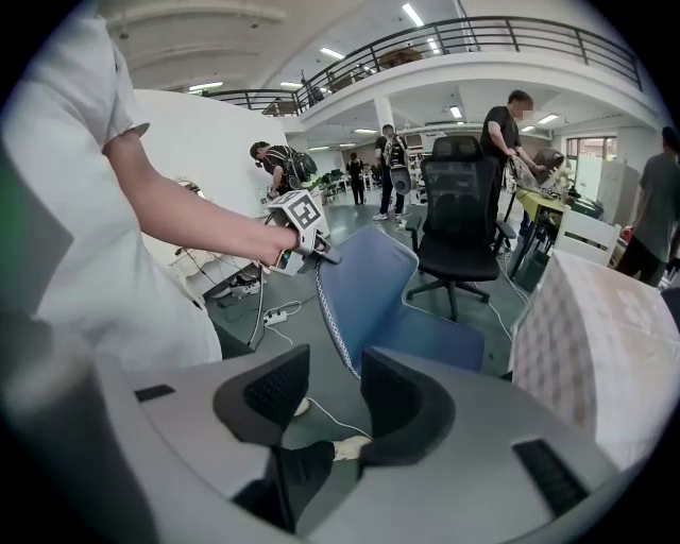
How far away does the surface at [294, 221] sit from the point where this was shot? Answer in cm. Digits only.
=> 28
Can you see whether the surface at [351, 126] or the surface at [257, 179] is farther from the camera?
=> surface at [351, 126]
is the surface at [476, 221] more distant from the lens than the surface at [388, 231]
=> no
